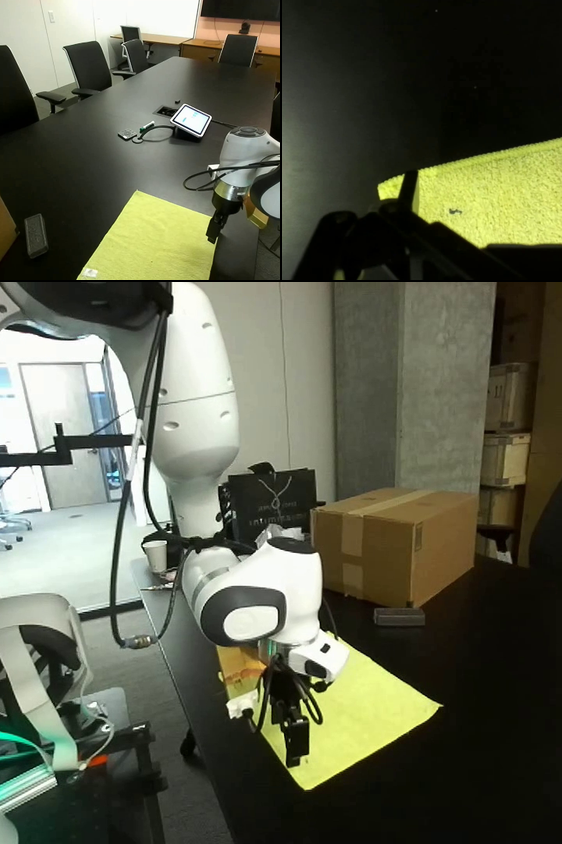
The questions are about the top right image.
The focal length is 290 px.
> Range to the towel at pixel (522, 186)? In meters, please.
approximately 0.194m
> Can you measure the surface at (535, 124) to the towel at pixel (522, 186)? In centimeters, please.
approximately 4.5cm
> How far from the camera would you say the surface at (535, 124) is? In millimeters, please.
approximately 183mm
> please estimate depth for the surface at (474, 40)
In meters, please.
approximately 0.170m
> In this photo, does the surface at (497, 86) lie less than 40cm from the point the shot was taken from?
yes
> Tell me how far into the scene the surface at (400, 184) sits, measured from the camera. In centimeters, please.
approximately 19.2cm
